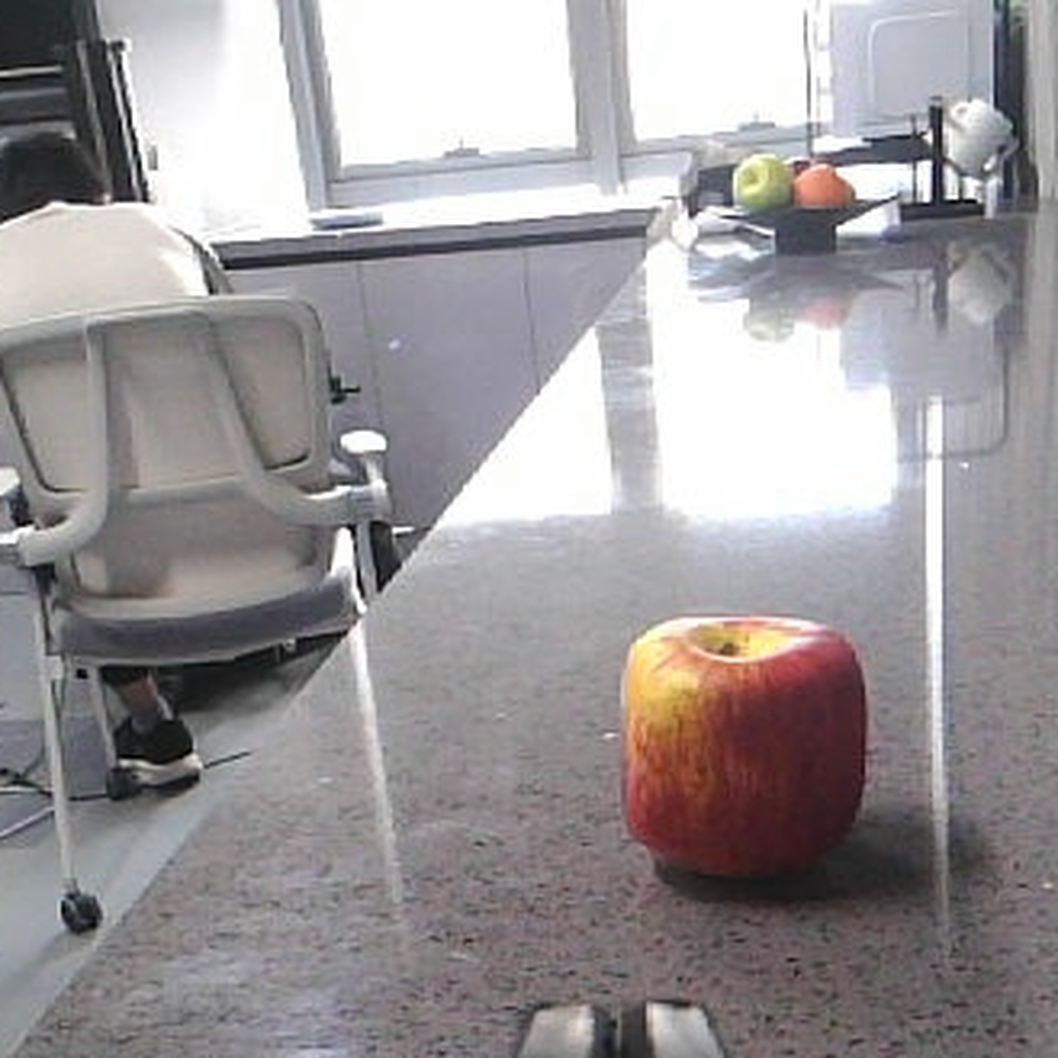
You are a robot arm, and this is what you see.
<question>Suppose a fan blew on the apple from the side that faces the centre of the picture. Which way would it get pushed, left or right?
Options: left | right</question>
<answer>right</answer>
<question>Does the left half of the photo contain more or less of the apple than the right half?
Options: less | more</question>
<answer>less</answer>
